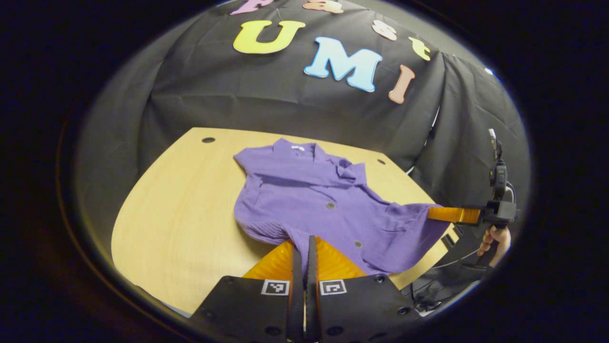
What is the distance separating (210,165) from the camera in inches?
15.58

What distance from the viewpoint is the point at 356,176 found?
425 mm

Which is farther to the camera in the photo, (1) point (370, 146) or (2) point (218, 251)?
(1) point (370, 146)

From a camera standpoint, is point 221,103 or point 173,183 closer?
point 173,183

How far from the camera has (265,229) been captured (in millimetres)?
165

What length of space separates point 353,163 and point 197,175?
59.7cm

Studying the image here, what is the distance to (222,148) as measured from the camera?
49.9cm

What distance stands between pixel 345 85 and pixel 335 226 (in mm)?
757

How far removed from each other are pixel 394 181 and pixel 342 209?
1.270ft

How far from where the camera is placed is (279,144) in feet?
1.865

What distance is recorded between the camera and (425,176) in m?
0.812

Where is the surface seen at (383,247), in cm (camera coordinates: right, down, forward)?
(16.7, 17.2, 25.5)

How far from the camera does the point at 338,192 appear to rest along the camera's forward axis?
1.327 ft

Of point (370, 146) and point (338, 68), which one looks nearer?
point (338, 68)

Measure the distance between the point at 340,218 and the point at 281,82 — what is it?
28.29 inches

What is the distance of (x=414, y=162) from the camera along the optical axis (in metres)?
0.930

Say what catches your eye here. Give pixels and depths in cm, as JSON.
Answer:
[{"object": "purple ribbed garment", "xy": [314, 200], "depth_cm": 35.6}, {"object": "worktop", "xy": [181, 200], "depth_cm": 25.9}, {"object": "wall cloth", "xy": [266, 109], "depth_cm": 68.9}]

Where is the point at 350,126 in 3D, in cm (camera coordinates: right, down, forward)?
(27.0, -31.1, 80.3)
